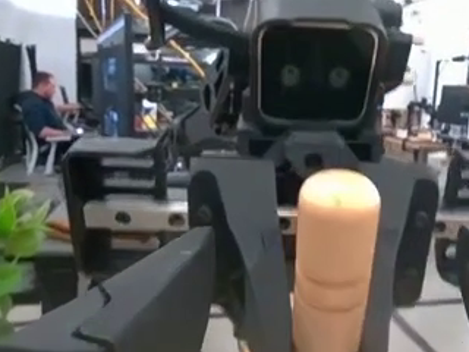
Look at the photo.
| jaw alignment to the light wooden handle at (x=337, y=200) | Left: 0.2 centimetres; up: 1.6 centimetres |
